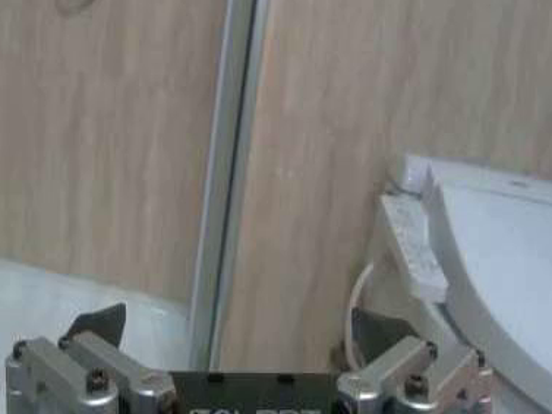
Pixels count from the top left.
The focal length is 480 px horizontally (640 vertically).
camera to the point at column 488, row 100 distance pls
(A) 1.32 m (B) 2.26 m
A
is the point at column 378, row 82 nearer to camera compared to the point at column 460, row 394
(A) No (B) Yes
A
which one closer to camera, the point at column 382, row 256 or the point at column 267, row 139?
(A) the point at column 267, row 139 (B) the point at column 382, row 256
B
Tell me the distance from the viewpoint to the point at column 442, row 97.
(A) 1.31 m (B) 2.28 m
A
depth from camera for the point at column 172, row 343
(A) 0.63 m (B) 1.27 m
B
Any idea how far the point at column 382, row 256 is from the point at column 442, row 97?
(A) 0.08 m (B) 0.40 m (C) 0.14 m (D) 0.24 m
B
